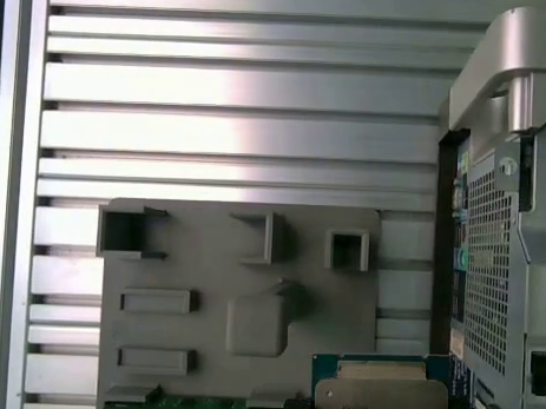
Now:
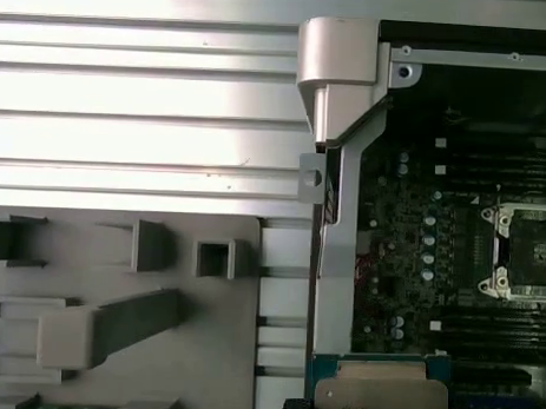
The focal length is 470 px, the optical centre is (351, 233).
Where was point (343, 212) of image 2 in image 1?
[538, 200]
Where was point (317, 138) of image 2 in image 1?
[515, 126]
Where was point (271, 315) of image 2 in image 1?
[389, 307]
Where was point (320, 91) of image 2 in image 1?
[518, 80]
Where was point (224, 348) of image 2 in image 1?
[345, 339]
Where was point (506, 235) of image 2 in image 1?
out of view
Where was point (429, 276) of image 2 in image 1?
out of view
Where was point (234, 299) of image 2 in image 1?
[354, 291]
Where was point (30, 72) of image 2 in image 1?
[148, 66]
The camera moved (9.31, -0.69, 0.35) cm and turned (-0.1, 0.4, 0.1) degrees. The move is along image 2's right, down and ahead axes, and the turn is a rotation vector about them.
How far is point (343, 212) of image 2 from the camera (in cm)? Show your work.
In image 1: (538, 200)
Lens distortion: small
Corrected for the turn = (538, 200) rotated by (0.1, -0.4, -0.1) degrees = (534, 199)
Parallax in x = 534 - 343 = 191 px
Pixels from centre = 534 - 351 = 183 px
Depth = (focal length * move right - pixels from centre * move ahead) / parallax = (470 * 9.31 - 183 * 0.35) / 191 = (4375.7 - 64.05) / 191 = 4311.65 / 191 = 22.6 cm
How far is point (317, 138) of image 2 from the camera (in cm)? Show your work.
In image 1: (515, 126)
Lens distortion: small
Corrected for the turn = (515, 126) rotated by (0.1, -0.4, -0.1) degrees = (511, 125)
Parallax in x = 511 - 317 = 194 px
Pixels from centre = 511 - 351 = 160 px
Depth = (focal length * move right - pixels from centre * move ahead) / parallax = (470 * 9.31 - 160 * 0.35) / 194 = (4375.7 - 56) / 194 = 4319.7 / 194 = 22.3 cm
